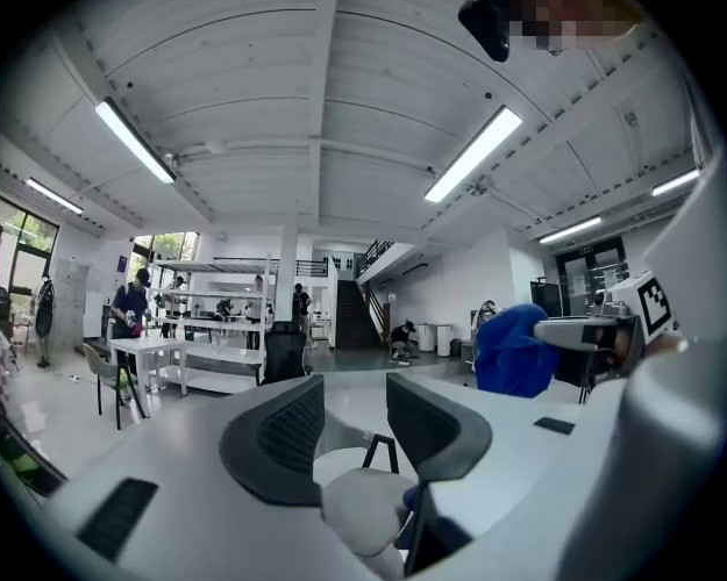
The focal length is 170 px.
is point (x=428, y=325) nearer to camera compared to point (x=480, y=365)
Answer yes or no.
No

distance from camera to point (x=392, y=251), in meters? Use a full sentence.
The scene depth at point (x=392, y=251) is 4.52 m.

Who's farther from the camera here, point (x=240, y=208) or point (x=328, y=244)? Use a full sentence.
In this photo, of point (x=240, y=208) and point (x=328, y=244), the more distant one is point (x=328, y=244).

Which is the more distant of point (x=293, y=367) and point (x=309, y=285)? Use a full sentence.
Of point (x=293, y=367) and point (x=309, y=285), the camera is farther from point (x=309, y=285).

